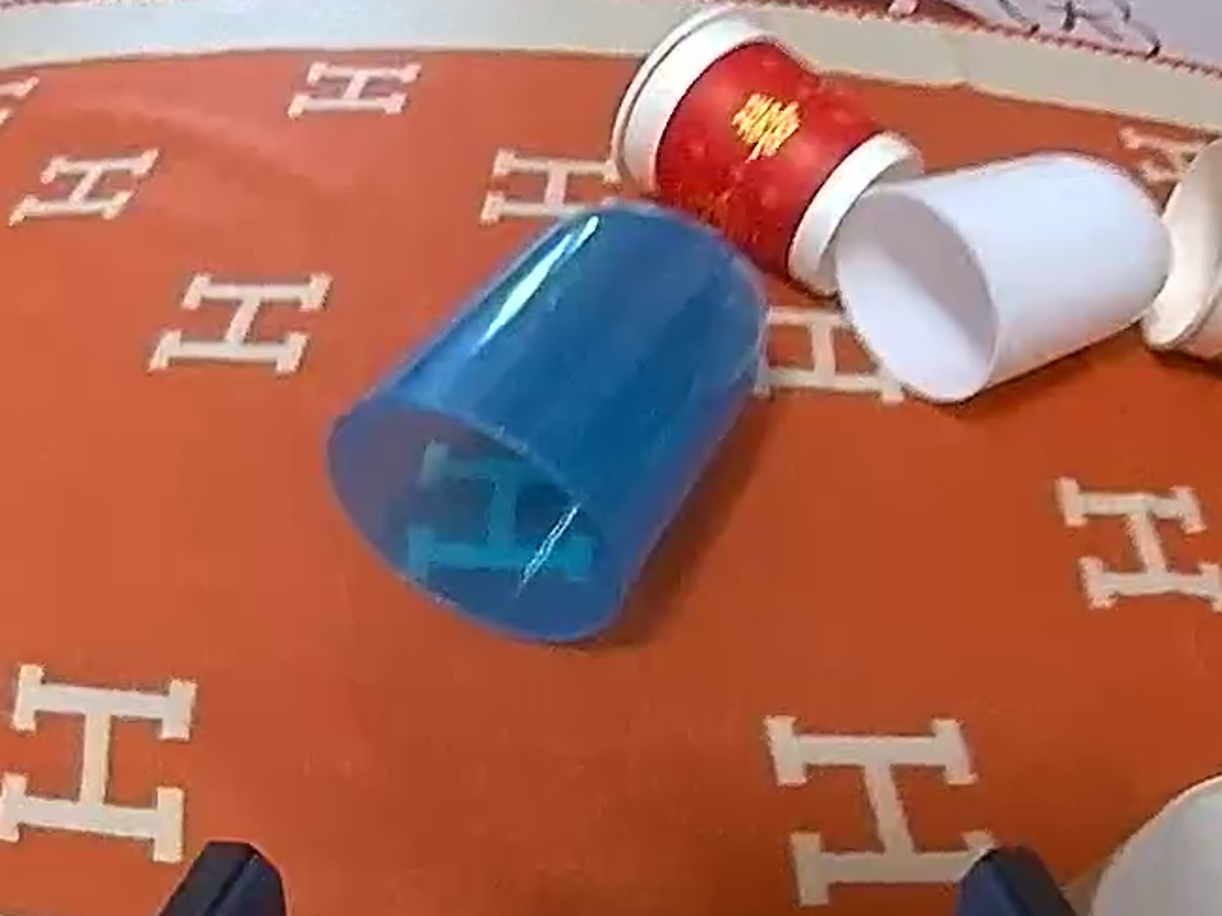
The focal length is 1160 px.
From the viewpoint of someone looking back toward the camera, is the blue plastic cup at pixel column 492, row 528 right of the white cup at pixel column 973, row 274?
yes
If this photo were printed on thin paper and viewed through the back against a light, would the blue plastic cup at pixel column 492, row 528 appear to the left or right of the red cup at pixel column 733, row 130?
right
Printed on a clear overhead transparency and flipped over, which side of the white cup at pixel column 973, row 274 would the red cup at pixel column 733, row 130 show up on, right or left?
right
